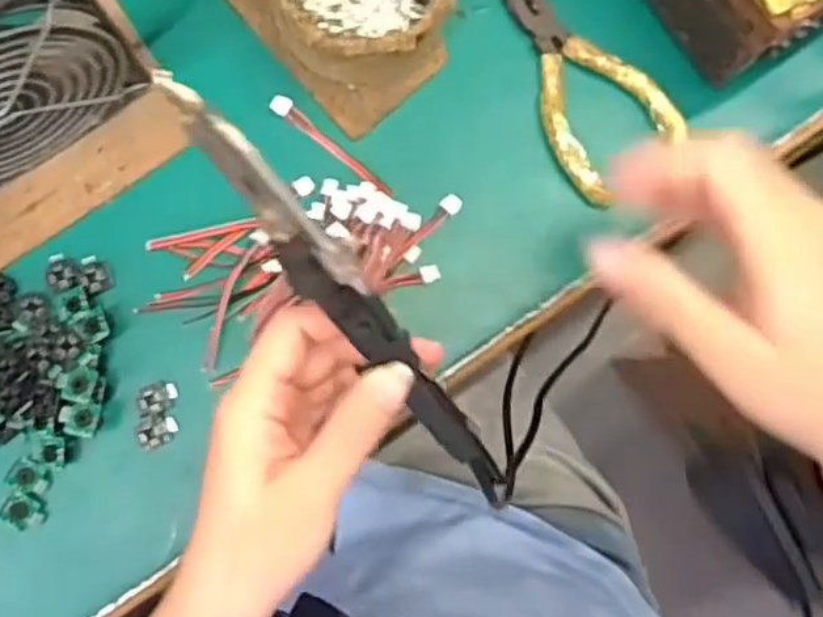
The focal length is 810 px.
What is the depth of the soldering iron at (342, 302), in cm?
28.9
